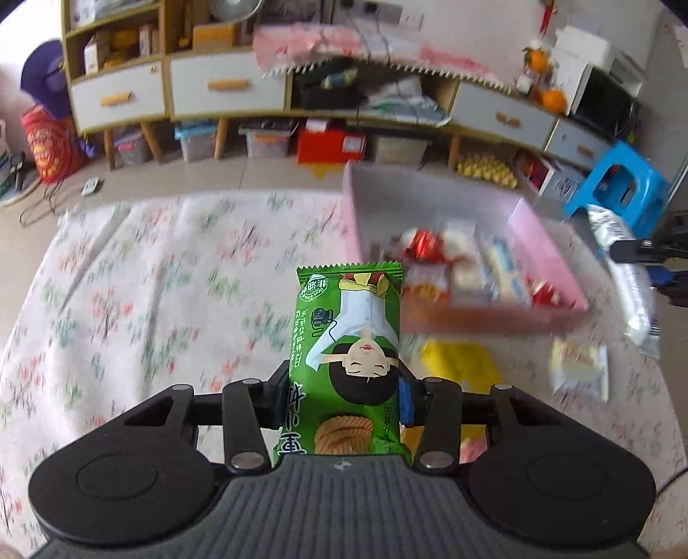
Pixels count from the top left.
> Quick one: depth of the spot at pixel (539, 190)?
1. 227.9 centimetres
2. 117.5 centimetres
2.
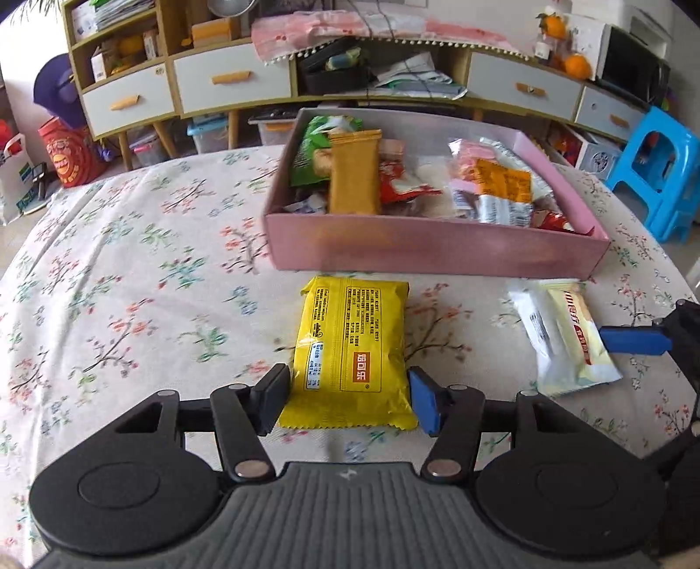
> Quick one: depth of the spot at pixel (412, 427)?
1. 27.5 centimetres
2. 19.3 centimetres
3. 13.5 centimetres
3.
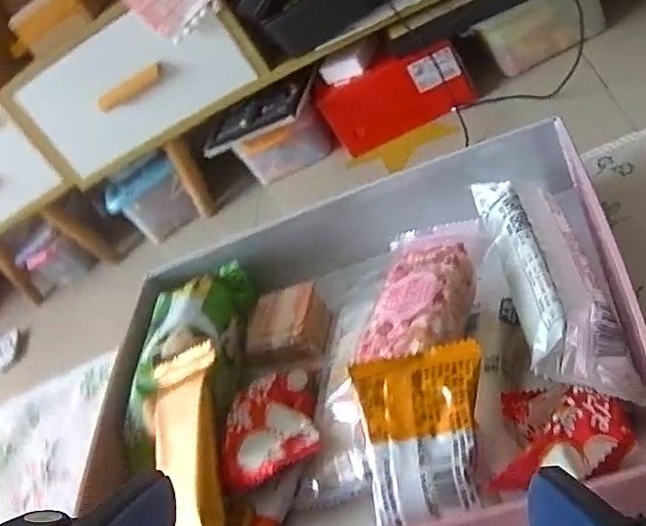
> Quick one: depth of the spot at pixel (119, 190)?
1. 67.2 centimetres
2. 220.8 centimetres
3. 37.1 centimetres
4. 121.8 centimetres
4.
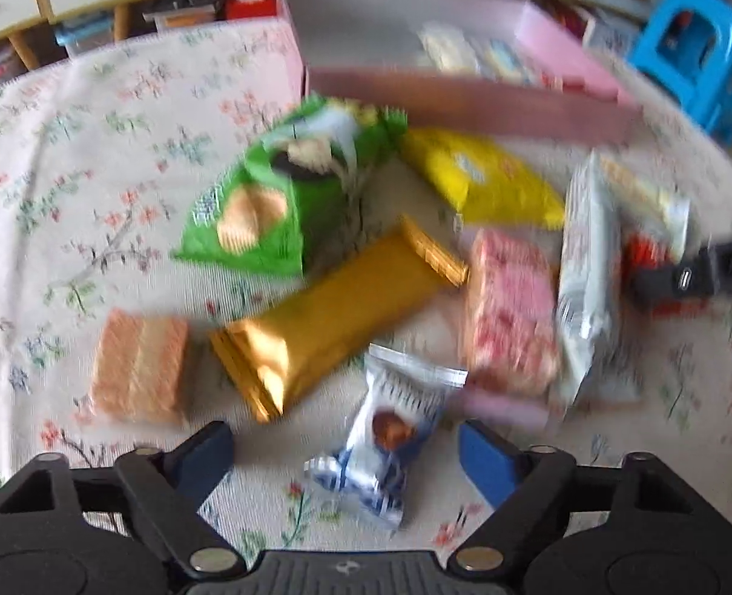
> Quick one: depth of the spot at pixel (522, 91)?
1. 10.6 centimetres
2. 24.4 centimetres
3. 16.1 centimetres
2.
